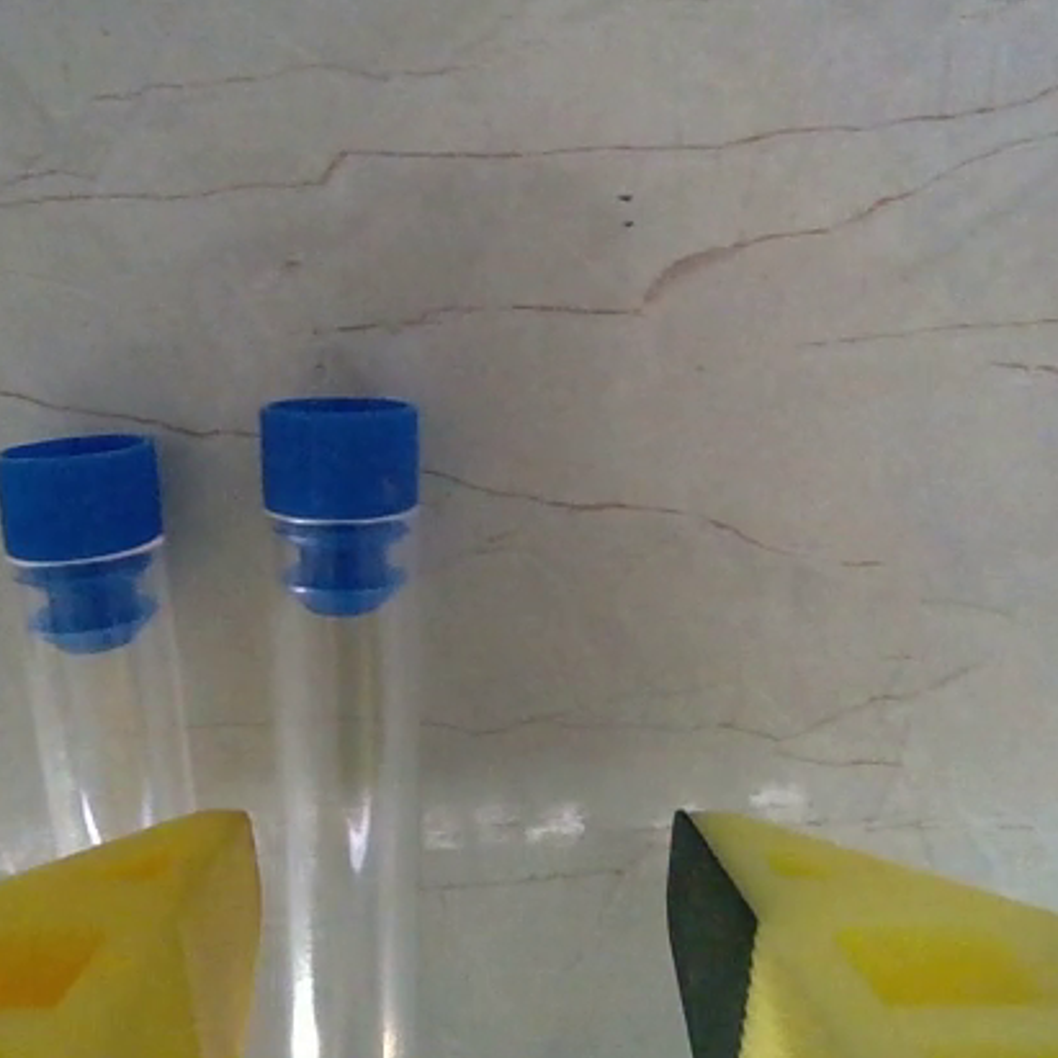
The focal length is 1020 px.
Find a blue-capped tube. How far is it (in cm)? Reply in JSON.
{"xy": [338, 454], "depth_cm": 9.9}
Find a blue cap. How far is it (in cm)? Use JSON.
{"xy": [81, 498], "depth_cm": 9.6}
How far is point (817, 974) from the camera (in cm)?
6.2
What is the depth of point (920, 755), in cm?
11.3
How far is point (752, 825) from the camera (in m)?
0.085
